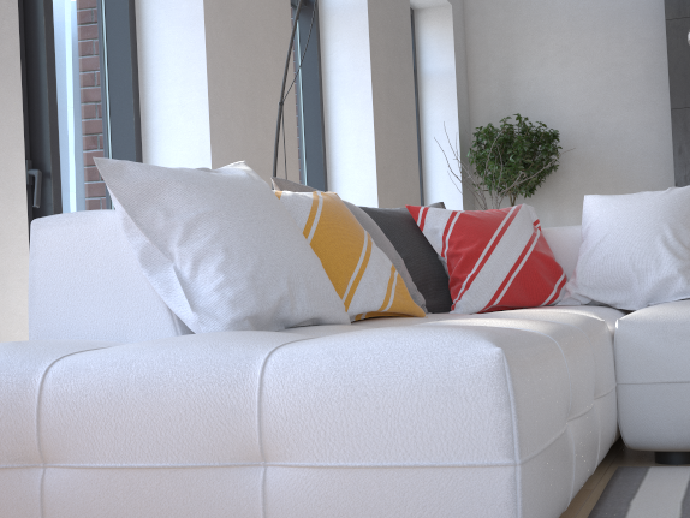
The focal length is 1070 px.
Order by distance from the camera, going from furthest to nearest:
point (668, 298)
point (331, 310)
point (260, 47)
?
point (260, 47) > point (668, 298) > point (331, 310)

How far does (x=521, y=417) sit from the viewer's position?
5.17 ft

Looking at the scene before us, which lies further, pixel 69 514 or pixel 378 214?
pixel 378 214

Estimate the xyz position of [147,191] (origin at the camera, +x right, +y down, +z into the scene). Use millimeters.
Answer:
(-423, -144, 2316)

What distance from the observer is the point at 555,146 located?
8.88 metres

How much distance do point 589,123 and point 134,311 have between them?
24.1 ft

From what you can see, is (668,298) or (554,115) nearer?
(668,298)

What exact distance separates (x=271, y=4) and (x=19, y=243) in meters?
2.46

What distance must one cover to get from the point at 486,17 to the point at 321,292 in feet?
24.4

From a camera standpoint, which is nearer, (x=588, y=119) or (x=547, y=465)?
(x=547, y=465)

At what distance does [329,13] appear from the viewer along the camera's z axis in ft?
23.1

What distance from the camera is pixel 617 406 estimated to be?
2.82 metres

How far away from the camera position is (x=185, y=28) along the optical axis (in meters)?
4.79

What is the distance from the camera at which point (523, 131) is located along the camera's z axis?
892 cm

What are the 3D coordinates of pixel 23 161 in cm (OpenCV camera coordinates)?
(-103, -31, 350)

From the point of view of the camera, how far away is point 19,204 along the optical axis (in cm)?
346

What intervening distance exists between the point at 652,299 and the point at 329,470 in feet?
6.62

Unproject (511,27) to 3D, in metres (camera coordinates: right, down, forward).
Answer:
(1.47, -2.05, 9.39)

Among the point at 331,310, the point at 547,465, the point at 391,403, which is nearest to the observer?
the point at 391,403

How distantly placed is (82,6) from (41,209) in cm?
103

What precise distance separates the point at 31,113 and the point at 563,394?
2937mm

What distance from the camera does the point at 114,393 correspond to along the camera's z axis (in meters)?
1.79

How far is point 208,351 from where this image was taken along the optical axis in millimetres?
1792
